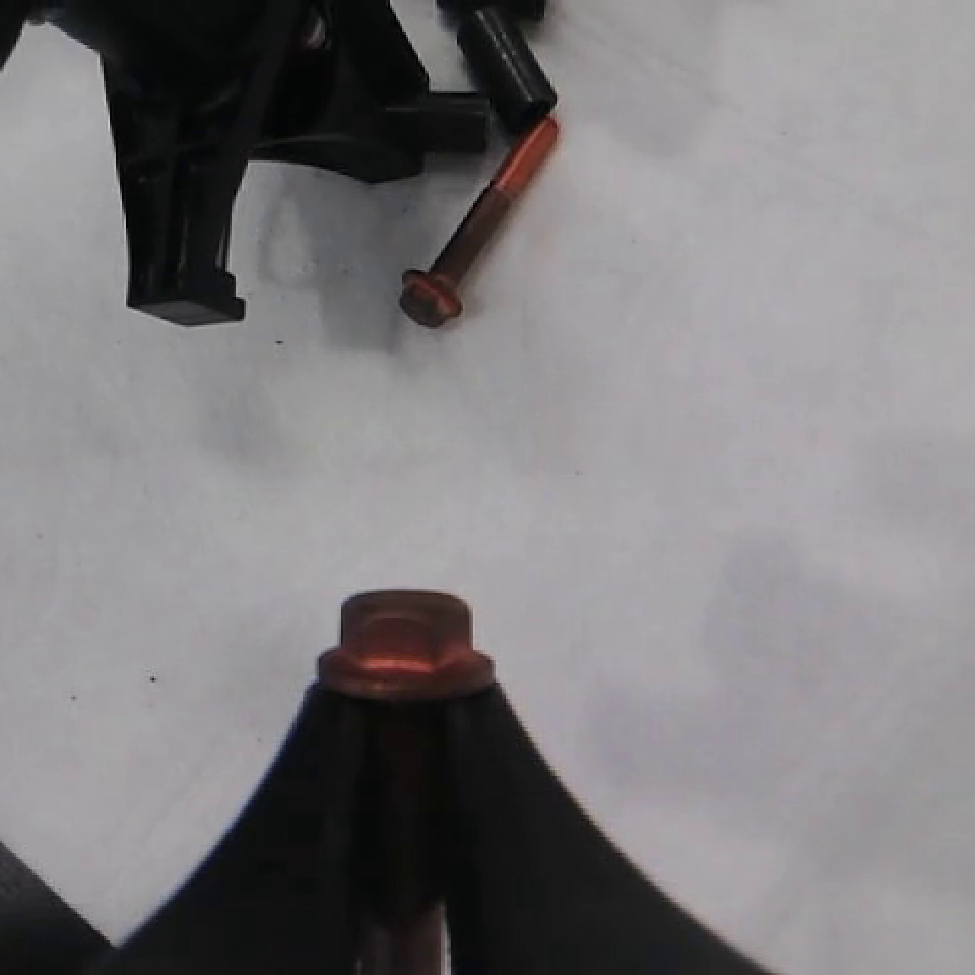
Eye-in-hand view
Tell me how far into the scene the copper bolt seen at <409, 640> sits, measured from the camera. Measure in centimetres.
Roughly 10.4 centimetres
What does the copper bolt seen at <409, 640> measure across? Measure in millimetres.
Roughly 15 millimetres
